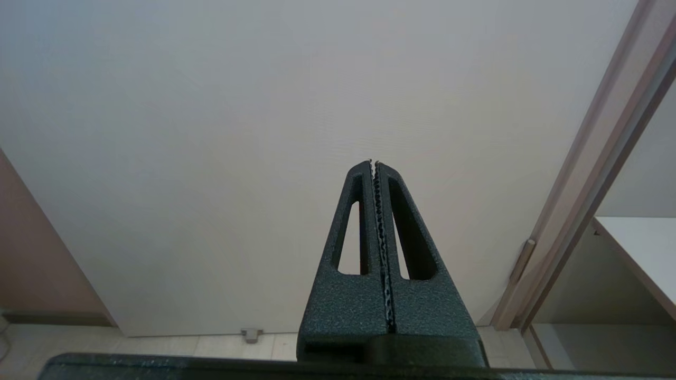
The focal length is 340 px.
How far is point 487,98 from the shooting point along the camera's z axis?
47.9 cm

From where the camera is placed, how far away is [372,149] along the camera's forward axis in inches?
20.80

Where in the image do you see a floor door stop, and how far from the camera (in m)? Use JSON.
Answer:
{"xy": [252, 334], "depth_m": 0.822}

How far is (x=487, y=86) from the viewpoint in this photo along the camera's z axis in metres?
0.468

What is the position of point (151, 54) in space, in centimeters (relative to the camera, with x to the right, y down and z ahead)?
(-24.7, -18.0, 44.0)

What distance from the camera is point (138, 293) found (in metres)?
0.743

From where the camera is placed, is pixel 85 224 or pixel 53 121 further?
pixel 85 224

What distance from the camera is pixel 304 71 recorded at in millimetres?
455

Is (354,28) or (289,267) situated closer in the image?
(354,28)

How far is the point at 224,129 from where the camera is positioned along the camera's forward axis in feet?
1.657

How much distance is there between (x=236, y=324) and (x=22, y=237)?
495 mm

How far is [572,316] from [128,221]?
940 millimetres

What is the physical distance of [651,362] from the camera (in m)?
0.686

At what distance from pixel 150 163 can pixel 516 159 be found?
586 millimetres

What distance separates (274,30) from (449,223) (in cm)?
43.3

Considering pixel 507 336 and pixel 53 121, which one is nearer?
pixel 53 121

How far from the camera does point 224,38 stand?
16.90 inches

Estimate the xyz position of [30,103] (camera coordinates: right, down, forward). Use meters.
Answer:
(-0.443, -0.127, 0.480)
